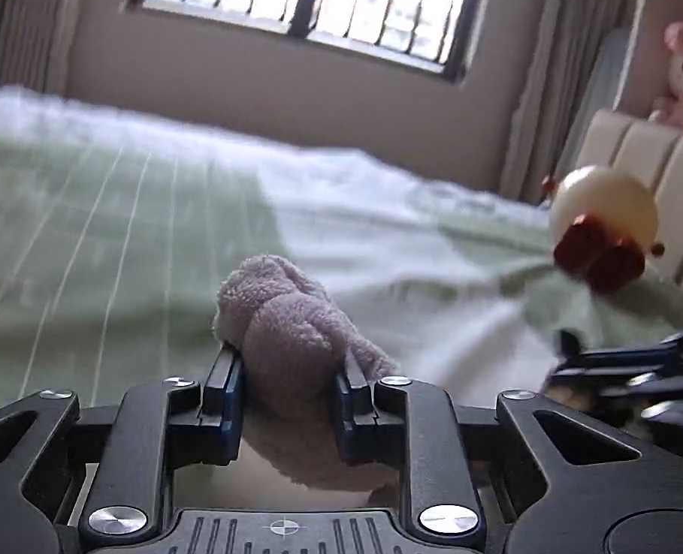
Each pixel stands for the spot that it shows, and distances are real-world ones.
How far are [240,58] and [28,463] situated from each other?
2.145 meters

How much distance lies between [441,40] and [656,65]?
1021 mm

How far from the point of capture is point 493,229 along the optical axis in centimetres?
109.3

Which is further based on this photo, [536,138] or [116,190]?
[536,138]

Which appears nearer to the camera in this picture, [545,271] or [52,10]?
[545,271]

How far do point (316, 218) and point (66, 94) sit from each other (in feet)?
5.218

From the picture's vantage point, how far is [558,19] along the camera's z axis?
77.74 inches

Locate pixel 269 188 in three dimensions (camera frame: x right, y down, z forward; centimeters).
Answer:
(-12.2, -14.9, 93.6)

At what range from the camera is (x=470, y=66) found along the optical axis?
213.6cm

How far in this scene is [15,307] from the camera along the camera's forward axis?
405 millimetres

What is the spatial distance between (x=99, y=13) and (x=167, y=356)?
191.2cm

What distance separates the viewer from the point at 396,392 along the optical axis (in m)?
0.102

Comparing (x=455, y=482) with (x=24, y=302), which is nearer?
(x=455, y=482)

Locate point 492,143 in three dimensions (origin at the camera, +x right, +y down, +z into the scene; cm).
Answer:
(64.6, -55.2, 226.1)

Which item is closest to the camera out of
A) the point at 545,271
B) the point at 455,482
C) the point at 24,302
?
the point at 455,482

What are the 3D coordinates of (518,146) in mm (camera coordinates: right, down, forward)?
(729, -515, 2166)

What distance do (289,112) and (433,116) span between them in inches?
23.22

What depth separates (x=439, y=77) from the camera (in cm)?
215.3

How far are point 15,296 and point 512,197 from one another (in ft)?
6.861

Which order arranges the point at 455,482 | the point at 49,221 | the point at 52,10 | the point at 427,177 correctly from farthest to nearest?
the point at 427,177 → the point at 52,10 → the point at 49,221 → the point at 455,482

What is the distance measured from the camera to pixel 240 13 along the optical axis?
6.523 ft

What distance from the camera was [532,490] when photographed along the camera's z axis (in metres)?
0.073

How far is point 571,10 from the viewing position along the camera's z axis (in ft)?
6.344
